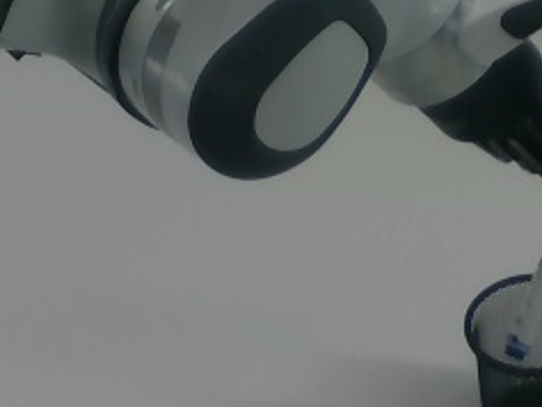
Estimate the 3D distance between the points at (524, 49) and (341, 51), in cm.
15.3
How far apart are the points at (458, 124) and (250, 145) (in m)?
0.163
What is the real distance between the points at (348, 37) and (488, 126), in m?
0.149
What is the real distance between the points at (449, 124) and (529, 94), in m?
0.048
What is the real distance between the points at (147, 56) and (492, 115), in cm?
20.5
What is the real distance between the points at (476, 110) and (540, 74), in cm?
4.8
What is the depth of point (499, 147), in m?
0.851
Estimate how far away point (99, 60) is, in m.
0.724
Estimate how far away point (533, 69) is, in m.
0.784
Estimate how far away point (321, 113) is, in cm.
67.3
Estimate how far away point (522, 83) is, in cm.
77.6
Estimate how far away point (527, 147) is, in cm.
81.9
